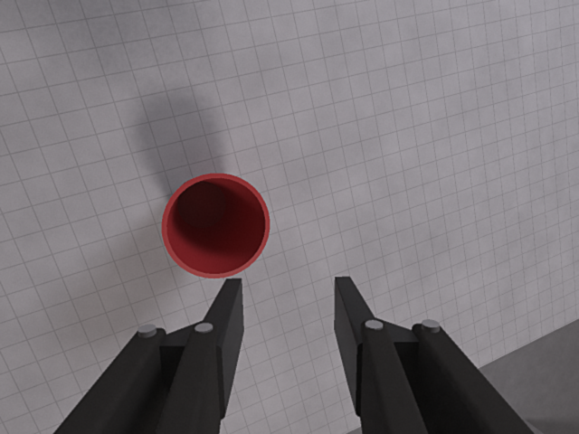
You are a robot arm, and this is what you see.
Query: Which of the spot at pixel (576, 167) and the spot at pixel (38, 356) is at the greater distance from the camera?
(1) the spot at pixel (38, 356)
(2) the spot at pixel (576, 167)
Result: 2
Query: Camera-to-cup at (215, 225) range?
(1) 0.51 m
(2) 0.33 m
Result: 2
Query: Not the pixel distance, the real one: how far is the spot at pixel (402, 238) from the cup at (215, 225)?
(1) 0.20 m
(2) 0.29 m
Result: 1
